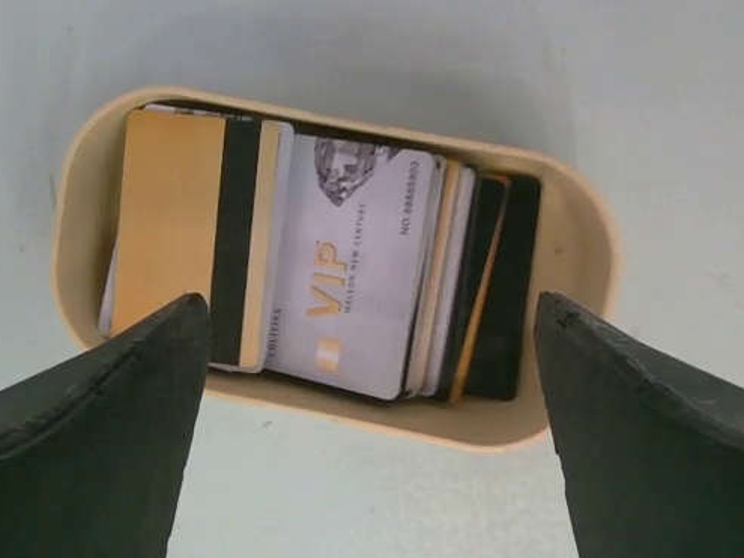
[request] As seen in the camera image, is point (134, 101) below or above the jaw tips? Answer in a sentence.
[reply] In the camera image, point (134, 101) is above the jaw tips.
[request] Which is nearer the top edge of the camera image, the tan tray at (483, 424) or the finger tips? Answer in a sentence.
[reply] The finger tips are closer to the top edge than the tan tray at (483, 424).
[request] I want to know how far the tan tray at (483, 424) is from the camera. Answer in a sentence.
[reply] The camera is separated from the tan tray by 9.0 inches.
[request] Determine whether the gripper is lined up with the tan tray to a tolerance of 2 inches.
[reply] nope
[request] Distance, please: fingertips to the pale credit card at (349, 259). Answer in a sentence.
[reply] From the fingertips, the distance to the pale credit card at (349, 259) comes to 3.0 inches.
